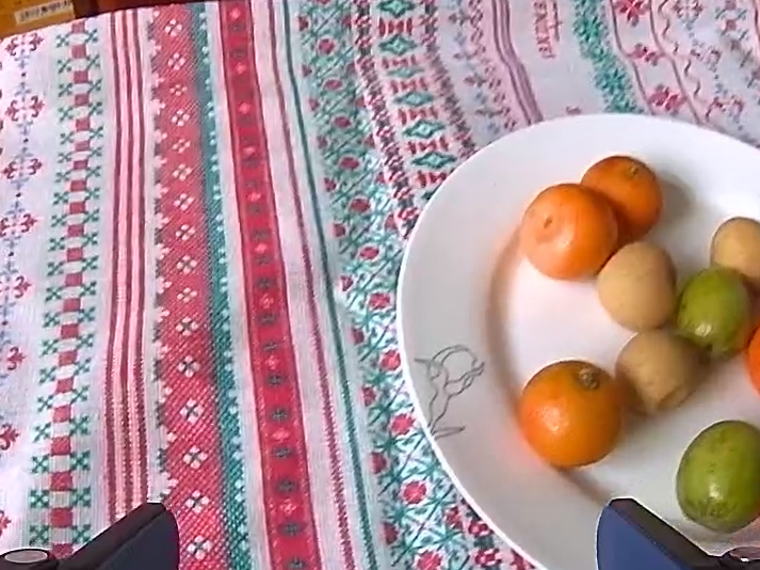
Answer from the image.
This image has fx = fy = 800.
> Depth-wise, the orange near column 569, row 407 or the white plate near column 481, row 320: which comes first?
orange
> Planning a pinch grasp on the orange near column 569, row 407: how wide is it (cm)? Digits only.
3.0
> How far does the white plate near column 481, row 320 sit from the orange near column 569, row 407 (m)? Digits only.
0.050
